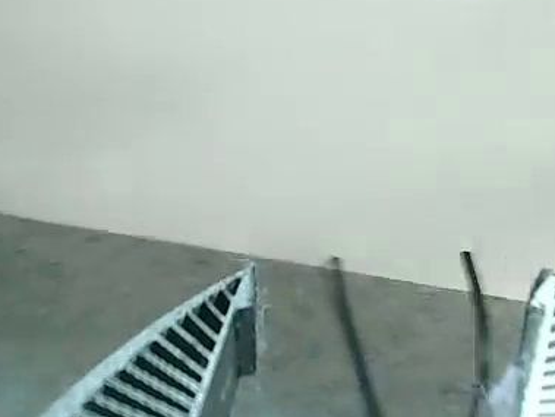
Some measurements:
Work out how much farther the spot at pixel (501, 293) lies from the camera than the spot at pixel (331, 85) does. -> 8.2 centimeters.
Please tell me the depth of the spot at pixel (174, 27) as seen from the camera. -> 30.6 centimeters.
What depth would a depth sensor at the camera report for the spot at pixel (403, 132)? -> 32.9 centimeters.
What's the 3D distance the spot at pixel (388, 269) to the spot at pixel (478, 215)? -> 6.7 centimeters.
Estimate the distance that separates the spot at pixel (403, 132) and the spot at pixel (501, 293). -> 13.6 centimeters.
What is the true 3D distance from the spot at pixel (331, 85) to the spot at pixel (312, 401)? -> 16.1 centimeters.
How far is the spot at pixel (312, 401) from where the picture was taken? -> 34.4 centimeters.
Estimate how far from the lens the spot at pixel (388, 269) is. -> 39.9 centimeters.
